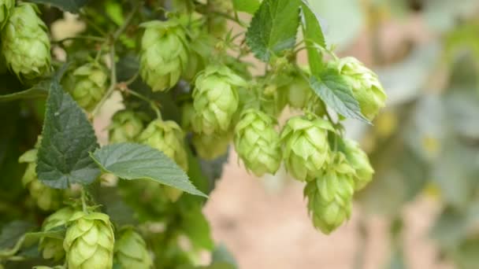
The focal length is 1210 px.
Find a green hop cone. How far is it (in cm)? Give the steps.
Pixel: (331, 195)
Edge pixels: (322, 231), (342, 154)
Apparent size = √((342 - 322)² + (231 - 154)²) = 80 px
True size ≈ 3.9 cm
Depth = focal length × true size / apparent size = 1210 × 3.9 / 80 = 59.0 cm
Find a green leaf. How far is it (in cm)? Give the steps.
Pixel: (142, 165)
Edge pixels: (96, 150), (206, 196)
Apparent size = √((206 - 96)² + (196 - 150)²) = 119 px
True size ≈ 5.7 cm
Depth = focal length × true size / apparent size = 1210 × 5.7 / 119 = 58.0 cm
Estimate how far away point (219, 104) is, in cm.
59.2
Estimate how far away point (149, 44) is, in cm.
60.6
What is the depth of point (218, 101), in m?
0.592
